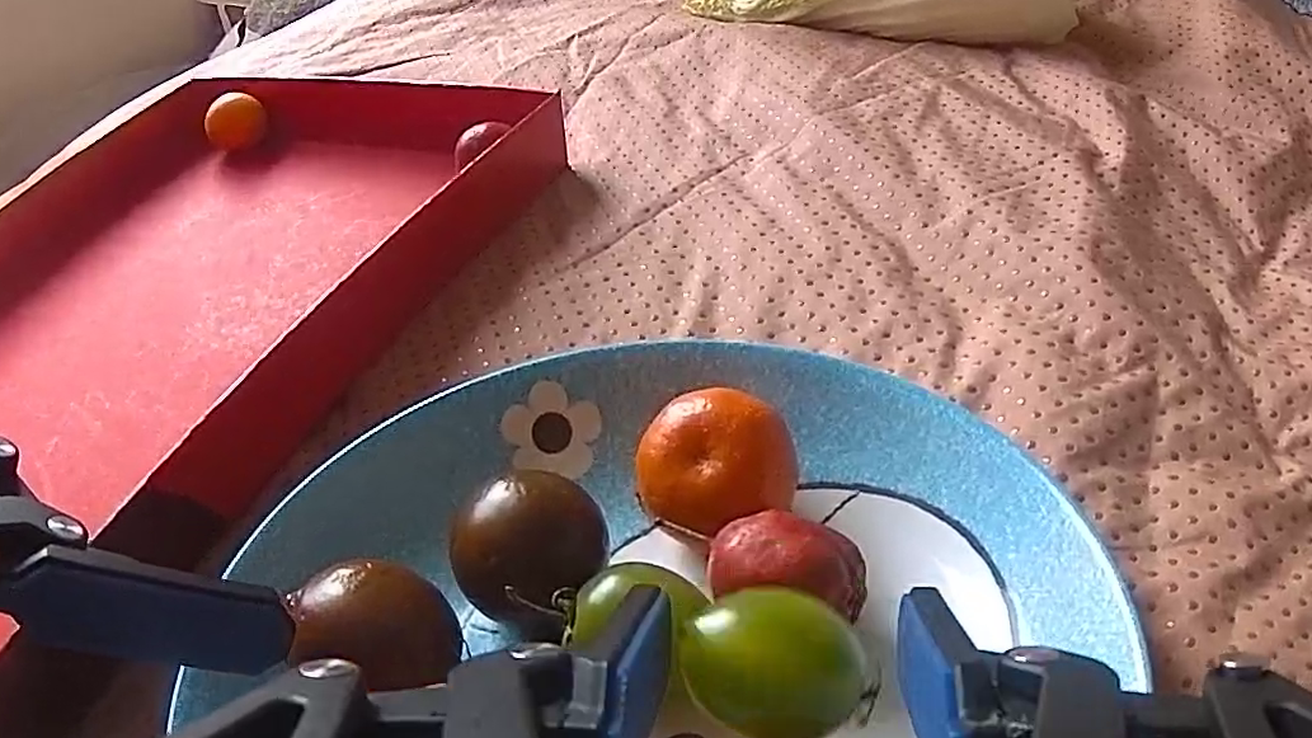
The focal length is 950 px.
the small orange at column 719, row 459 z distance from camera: 22 cm.
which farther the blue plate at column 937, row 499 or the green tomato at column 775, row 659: The blue plate.
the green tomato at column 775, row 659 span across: 3 cm.
